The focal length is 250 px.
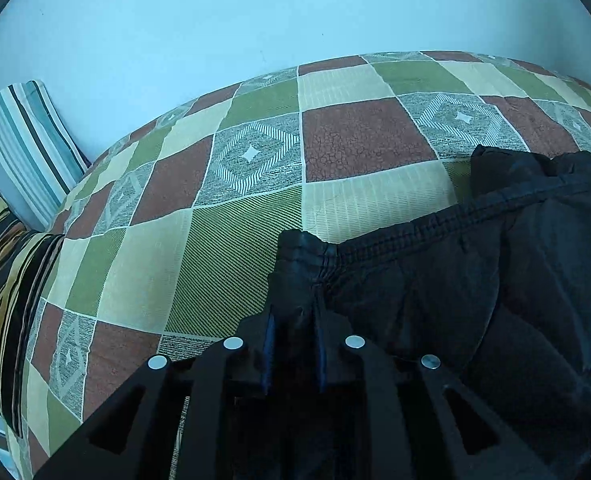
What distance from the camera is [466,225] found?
0.12 meters

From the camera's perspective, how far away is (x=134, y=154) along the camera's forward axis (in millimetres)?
343

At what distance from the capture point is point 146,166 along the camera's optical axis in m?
0.29

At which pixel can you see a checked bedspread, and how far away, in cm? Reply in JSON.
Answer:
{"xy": [223, 201], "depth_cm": 19.0}

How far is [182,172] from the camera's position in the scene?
24.1 centimetres

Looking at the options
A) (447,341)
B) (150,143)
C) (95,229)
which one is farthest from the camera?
(150,143)

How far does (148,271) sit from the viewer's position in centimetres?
17.4

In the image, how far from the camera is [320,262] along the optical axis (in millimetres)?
118

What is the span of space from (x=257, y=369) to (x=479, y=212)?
0.14 metres

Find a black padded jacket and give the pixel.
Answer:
(475,281)

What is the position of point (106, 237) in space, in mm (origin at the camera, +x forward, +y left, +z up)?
(228, 221, 2)

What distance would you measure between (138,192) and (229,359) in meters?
0.27

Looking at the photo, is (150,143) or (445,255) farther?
(150,143)

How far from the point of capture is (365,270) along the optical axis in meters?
0.12

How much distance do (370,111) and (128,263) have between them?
263mm

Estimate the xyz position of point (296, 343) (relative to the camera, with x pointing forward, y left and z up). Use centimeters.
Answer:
(10.1, -0.1, -4.5)

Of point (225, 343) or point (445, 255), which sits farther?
point (445, 255)

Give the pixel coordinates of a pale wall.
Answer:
(215, 29)

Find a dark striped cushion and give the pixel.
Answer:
(7, 289)

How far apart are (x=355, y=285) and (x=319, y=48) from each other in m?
0.37

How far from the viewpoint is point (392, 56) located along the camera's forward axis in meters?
0.27
